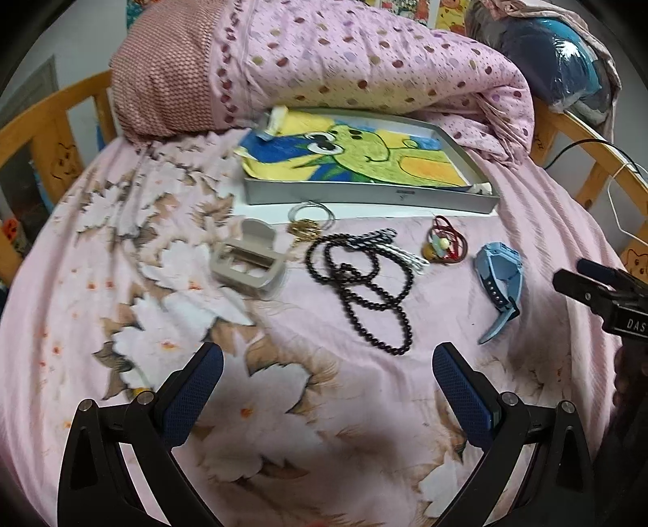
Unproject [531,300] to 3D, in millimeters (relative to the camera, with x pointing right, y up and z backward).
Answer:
(231, -31, -207)

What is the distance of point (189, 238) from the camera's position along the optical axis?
22.5 centimetres

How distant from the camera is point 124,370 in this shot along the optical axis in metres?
0.14

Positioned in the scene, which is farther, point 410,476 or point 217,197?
point 217,197

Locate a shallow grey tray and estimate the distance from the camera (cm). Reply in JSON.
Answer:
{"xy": [364, 199], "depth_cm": 27.4}

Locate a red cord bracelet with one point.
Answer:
[447,239]

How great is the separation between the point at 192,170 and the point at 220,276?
0.23 metres

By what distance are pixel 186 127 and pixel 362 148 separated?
1.078 feet

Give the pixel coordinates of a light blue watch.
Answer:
[500, 279]

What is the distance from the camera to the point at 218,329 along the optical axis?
0.543ft

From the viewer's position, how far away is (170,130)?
0.35m

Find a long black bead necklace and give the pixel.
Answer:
(364, 279)

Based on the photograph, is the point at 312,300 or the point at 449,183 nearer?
the point at 312,300

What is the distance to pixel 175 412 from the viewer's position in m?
0.06

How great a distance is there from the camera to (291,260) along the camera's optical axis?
221 millimetres

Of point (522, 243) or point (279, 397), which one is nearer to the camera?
point (279, 397)

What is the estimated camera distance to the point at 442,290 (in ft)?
0.71

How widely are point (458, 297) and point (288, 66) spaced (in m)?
0.40

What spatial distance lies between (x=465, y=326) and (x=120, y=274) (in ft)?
1.08

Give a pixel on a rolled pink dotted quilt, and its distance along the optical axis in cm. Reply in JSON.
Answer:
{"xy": [364, 68], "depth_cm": 30.2}

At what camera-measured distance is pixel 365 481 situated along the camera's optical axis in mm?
113

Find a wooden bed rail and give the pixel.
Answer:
[53, 134]

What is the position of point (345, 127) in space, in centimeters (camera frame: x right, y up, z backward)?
(3.8, 26.9, -40.5)
